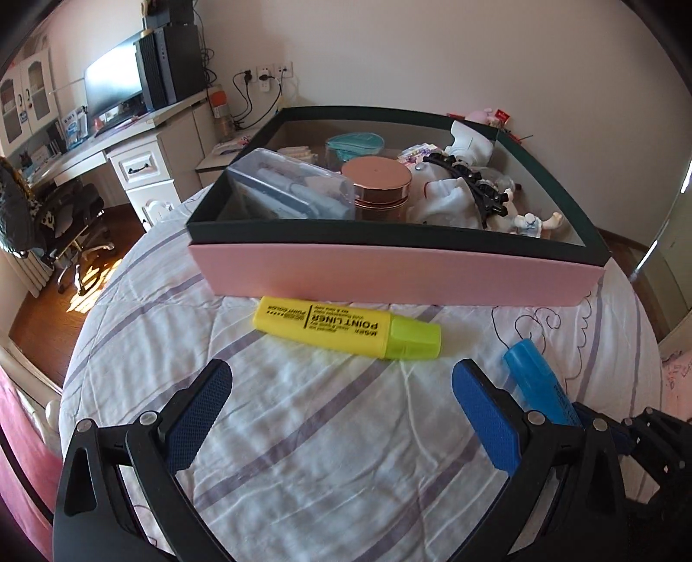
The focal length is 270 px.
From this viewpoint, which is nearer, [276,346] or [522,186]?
[276,346]

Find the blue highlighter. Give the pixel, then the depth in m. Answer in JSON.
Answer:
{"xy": [539, 389], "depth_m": 0.105}

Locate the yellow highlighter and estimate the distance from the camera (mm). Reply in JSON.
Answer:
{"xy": [346, 327], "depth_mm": 135}

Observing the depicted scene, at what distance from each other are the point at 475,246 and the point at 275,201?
111 mm

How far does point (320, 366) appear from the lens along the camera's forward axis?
0.133 m

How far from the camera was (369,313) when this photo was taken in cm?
13.9

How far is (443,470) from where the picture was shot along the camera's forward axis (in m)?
0.096

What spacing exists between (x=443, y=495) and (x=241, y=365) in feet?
0.405

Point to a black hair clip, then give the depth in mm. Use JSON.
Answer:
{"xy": [471, 182], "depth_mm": 169}

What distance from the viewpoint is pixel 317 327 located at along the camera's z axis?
135 millimetres

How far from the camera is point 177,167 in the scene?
31.47 inches

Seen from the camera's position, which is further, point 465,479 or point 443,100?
point 443,100

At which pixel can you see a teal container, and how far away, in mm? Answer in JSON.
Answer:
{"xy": [355, 143], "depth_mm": 228}

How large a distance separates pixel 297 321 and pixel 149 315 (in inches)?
4.26

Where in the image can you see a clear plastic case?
(287, 187)

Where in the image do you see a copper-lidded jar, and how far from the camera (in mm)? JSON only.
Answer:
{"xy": [376, 182], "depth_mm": 147}

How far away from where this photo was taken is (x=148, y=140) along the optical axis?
637mm

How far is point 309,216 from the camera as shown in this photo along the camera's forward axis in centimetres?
13.3

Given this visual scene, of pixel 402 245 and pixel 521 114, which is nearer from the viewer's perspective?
pixel 402 245

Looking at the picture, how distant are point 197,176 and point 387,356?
112.8 centimetres

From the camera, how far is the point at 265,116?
105.1 centimetres

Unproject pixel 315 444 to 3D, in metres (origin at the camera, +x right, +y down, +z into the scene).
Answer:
(-0.011, 0.074, 0.107)

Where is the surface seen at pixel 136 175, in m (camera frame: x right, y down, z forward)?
(-0.782, -0.420, 0.739)
